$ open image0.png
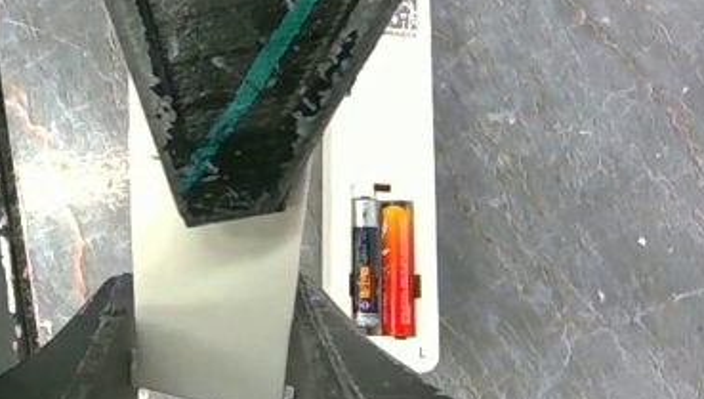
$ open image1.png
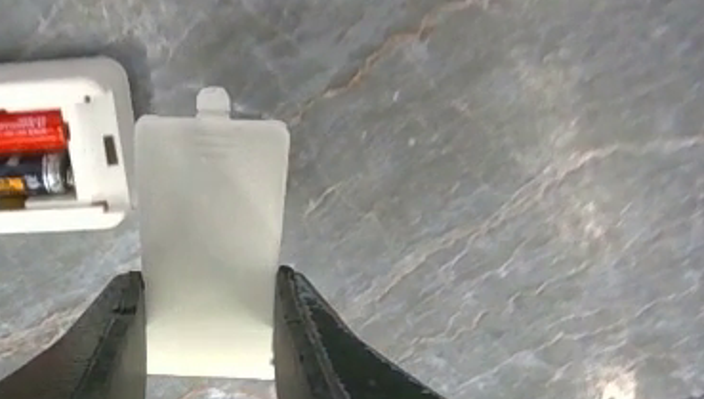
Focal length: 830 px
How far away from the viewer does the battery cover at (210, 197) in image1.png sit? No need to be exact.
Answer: The battery cover at (210, 197) in image1.png sits about 133 mm away.
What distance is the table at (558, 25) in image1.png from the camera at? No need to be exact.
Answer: The table at (558, 25) in image1.png sits about 186 mm away.
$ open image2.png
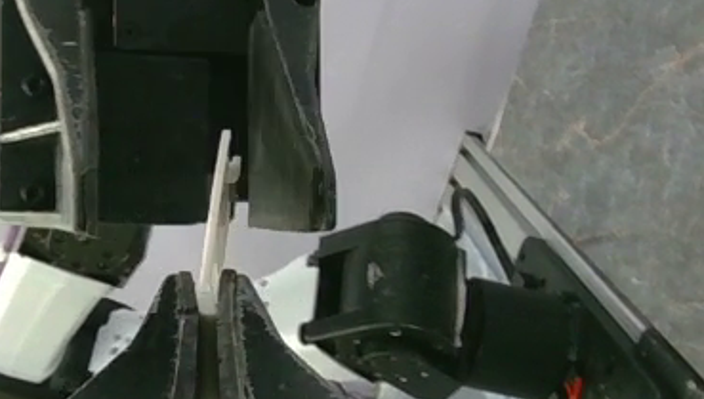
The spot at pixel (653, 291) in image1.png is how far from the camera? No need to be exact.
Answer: The depth is 212 mm.
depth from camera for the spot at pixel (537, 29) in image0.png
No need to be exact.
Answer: Estimated at 328 mm.
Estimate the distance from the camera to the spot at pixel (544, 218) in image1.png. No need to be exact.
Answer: It's roughly 204 mm from the lens.
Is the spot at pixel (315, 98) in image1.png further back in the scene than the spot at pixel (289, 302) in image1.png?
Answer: Yes.
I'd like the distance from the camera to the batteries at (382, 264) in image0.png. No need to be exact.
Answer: Approximately 277 mm.
